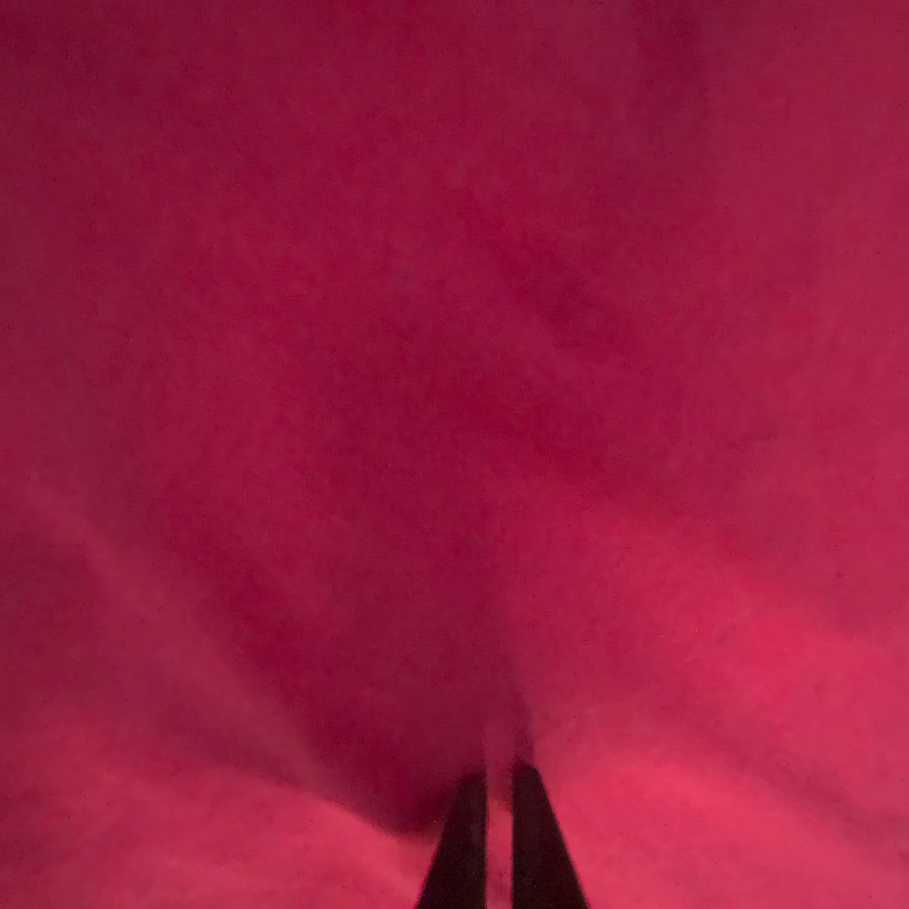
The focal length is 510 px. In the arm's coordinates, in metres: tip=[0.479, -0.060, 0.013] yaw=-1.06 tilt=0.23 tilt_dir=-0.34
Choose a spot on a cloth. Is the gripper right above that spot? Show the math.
Cloth: pixel (618, 389)
Going straight down, the gripper lands at: (495, 787)
Gap right in the image ≈ 0.017 m
Gap up in the image ≈ 0.067 m
Image right, in the arm's axes = (cos(yaw), sin(yaw)) = (cos(-1.06), sin(-1.06)) = (0.489, -0.872)
Image up, in the arm's axes = (-sin(yaw), cos(yaw)) = (0.872, 0.489)
Move = gap right * image right + gap up * image up = 0.017 * (0.489, -0.872) + 0.067 * (0.872, 0.489) = (0.067, 0.018) m
New position = tip + move = (0.479, -0.060) + (0.067, 0.018) = (0.546, -0.042) m
Distance to move = sqrt(0.067^2 + 0.018^2) = 0.069 m
Lined up (within 0.02 m)? 0.069 >= 0.02, so no
